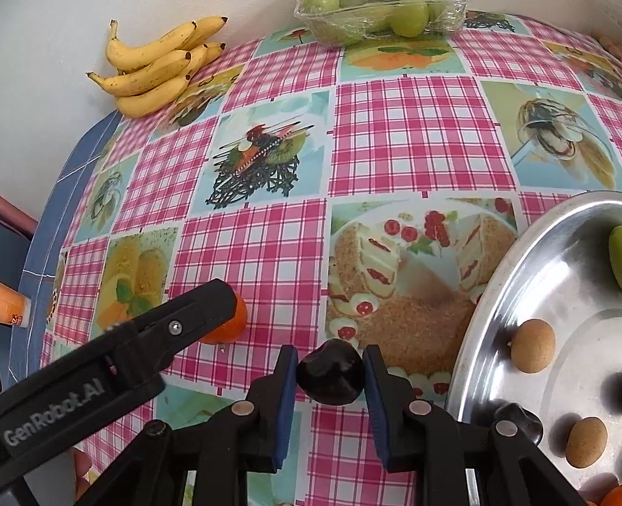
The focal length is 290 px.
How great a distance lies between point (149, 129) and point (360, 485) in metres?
0.437

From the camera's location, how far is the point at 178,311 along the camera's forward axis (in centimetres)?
9.5

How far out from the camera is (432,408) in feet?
0.231

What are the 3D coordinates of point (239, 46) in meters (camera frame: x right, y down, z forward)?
(-0.114, -0.320, 0.357)

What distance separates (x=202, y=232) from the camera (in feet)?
0.695

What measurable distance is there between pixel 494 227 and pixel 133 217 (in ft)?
1.014

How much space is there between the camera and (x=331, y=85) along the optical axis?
0.755ft

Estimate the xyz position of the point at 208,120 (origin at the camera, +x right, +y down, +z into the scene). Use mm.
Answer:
(-109, -141, 273)

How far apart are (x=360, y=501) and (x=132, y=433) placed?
0.587 feet

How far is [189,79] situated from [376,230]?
0.354m

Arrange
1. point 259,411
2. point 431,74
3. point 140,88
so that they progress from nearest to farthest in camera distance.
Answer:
1. point 259,411
2. point 431,74
3. point 140,88

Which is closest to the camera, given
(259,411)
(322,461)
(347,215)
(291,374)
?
(259,411)

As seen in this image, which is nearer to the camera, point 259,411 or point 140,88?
point 259,411

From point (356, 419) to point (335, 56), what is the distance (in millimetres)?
316

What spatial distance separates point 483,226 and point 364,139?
0.333ft

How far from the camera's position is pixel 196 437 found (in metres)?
0.068

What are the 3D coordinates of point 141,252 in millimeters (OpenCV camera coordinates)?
(-152, -3, 231)

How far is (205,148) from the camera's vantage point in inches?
10.06

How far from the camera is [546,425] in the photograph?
3.57 inches

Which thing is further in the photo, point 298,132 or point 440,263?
point 298,132

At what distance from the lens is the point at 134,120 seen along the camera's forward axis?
1.256ft

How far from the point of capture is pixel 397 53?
0.742ft

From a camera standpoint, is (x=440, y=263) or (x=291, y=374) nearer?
(x=291, y=374)
